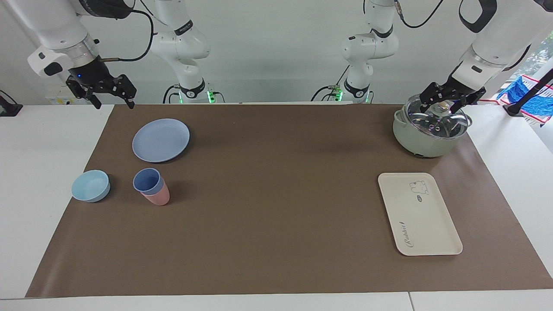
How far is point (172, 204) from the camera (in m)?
0.94
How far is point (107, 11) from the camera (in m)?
0.54
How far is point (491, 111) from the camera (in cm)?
125.7
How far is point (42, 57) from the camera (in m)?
0.54
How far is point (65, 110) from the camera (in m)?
1.19
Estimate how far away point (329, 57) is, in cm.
177.2
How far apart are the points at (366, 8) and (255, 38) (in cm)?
77.6
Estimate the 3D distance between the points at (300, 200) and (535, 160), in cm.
100.5
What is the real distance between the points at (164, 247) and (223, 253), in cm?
19.1
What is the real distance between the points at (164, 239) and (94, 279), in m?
0.22
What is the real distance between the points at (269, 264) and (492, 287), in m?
0.68
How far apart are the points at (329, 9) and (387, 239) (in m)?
1.29
